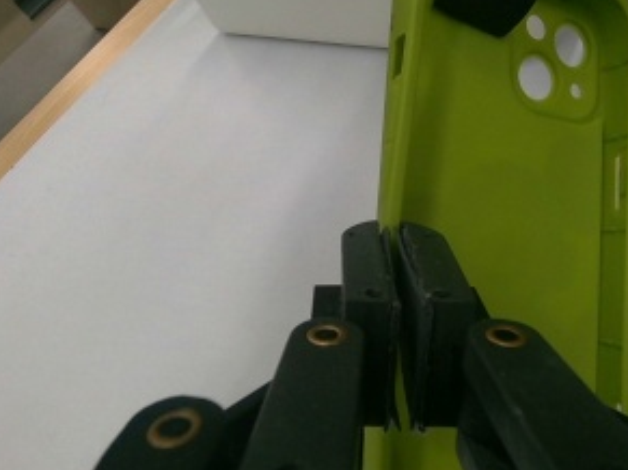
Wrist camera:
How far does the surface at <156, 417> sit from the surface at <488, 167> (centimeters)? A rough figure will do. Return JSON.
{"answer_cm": 12}
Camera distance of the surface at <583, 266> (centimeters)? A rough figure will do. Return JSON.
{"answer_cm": 14}
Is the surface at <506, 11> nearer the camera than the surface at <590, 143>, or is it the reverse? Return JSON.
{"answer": "surface at <506, 11>"}
